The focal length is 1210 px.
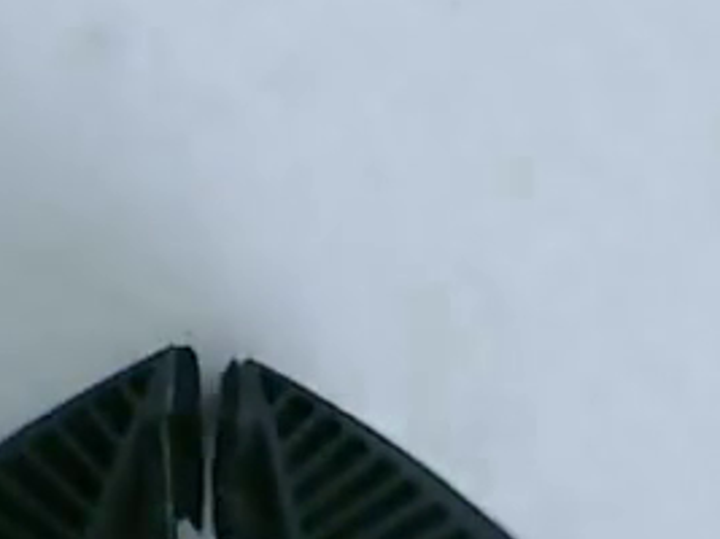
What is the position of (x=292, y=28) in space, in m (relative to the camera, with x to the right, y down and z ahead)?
(-0.008, -0.029, 0.142)

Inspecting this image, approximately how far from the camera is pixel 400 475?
107 mm

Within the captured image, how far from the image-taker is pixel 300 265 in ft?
0.480

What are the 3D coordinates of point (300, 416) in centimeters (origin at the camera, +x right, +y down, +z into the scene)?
(-0.6, 1.4, 11.6)

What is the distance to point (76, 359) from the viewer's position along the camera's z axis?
0.476 ft

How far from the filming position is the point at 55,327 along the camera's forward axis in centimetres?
14.4

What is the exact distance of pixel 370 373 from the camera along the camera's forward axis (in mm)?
149

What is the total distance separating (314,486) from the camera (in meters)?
0.105

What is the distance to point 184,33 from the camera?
14.1cm

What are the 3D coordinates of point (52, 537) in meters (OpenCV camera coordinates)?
(-0.025, 0.022, 0.098)

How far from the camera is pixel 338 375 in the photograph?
148 mm

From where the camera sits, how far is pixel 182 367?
4.96 inches

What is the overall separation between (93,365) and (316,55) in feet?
0.151

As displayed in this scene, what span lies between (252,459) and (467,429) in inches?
1.70
